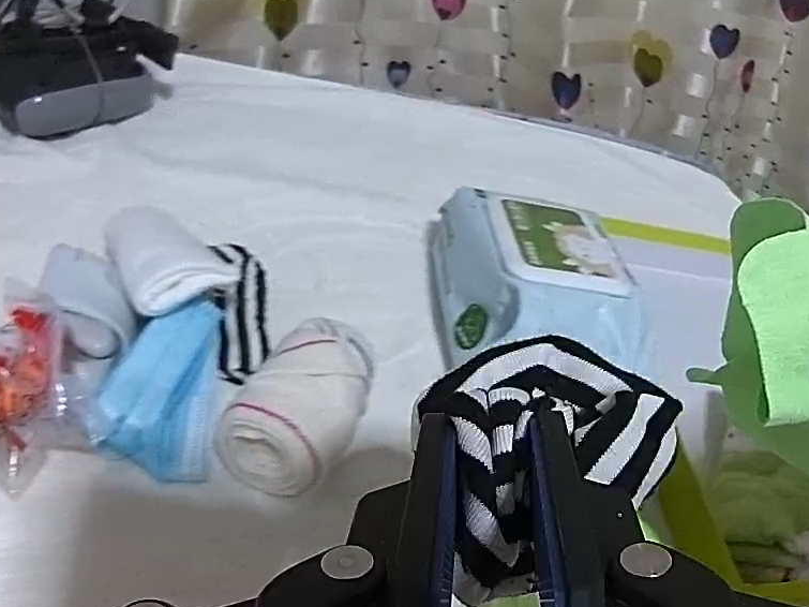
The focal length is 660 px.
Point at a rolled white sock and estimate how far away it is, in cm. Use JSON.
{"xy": [296, 418], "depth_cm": 23.4}
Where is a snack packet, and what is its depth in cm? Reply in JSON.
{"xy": [5, 391], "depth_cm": 19.6}
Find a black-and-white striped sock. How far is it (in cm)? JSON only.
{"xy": [553, 391], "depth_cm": 13.8}
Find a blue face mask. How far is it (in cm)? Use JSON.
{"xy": [156, 391], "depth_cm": 23.5}
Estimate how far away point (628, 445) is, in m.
0.128
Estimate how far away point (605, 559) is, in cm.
8.0
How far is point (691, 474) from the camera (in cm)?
27.0
